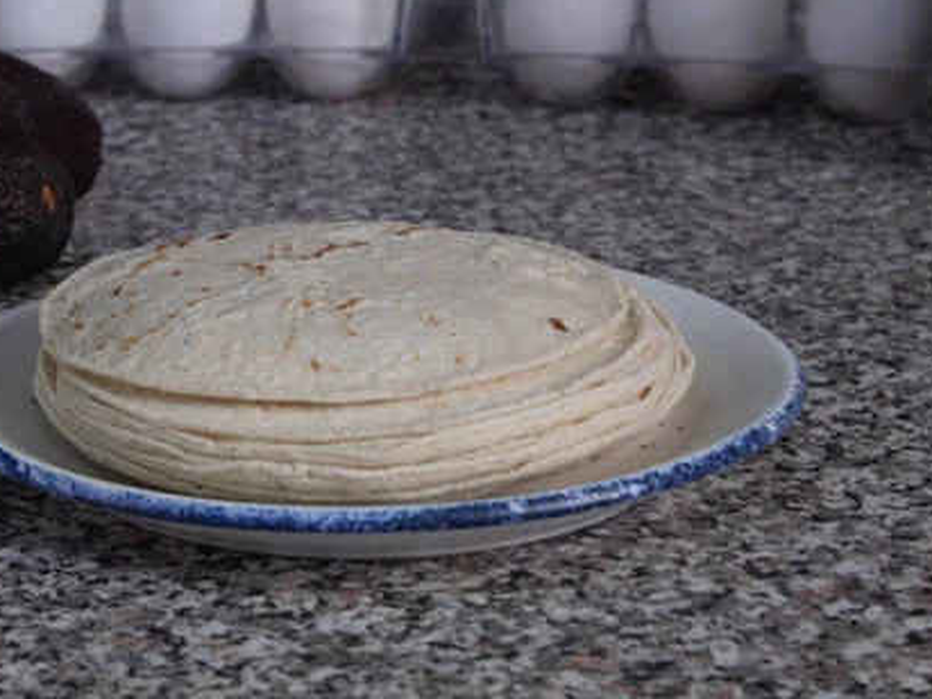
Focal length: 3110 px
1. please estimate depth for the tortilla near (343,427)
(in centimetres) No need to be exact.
65 centimetres
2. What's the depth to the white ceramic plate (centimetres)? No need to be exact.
64 centimetres
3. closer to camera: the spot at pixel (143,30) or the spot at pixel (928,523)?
The spot at pixel (928,523)
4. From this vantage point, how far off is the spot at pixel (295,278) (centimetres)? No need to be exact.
70 centimetres
